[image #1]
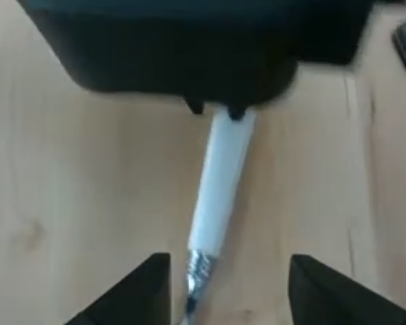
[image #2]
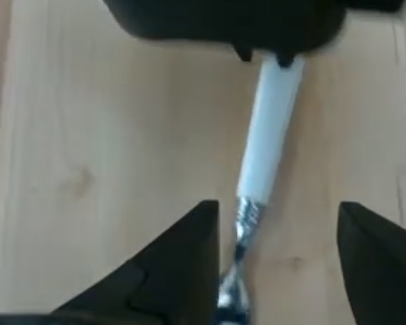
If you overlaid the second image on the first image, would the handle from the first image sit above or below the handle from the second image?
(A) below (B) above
A
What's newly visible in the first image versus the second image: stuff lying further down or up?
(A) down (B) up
B
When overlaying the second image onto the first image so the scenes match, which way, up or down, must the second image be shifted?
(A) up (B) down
B
